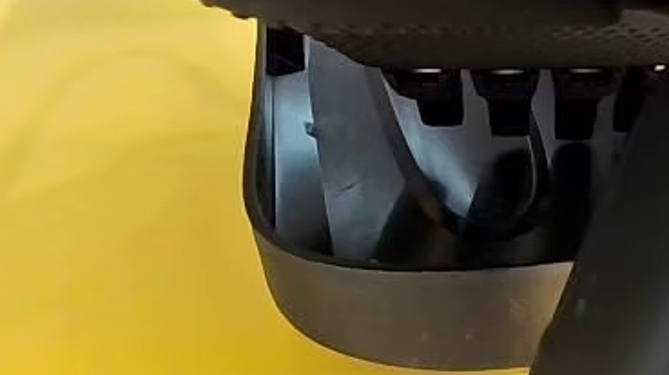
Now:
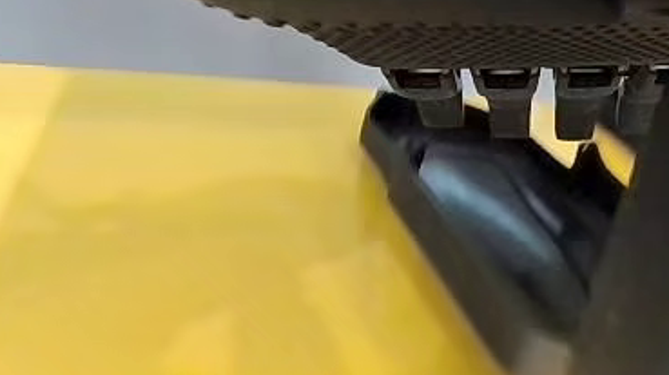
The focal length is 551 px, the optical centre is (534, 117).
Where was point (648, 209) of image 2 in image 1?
on the gripper
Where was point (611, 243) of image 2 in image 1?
on the gripper
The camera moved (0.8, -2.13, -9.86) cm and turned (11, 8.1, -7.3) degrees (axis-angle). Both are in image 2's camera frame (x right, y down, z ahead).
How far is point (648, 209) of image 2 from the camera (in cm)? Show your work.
Same point in image 1: it moves with the camera, so can't triangulate
Depth by eye ≈ 6.8 cm
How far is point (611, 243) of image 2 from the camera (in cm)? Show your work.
Same point in image 1: it moves with the camera, so can't triangulate
Depth by eye ≈ 7.8 cm
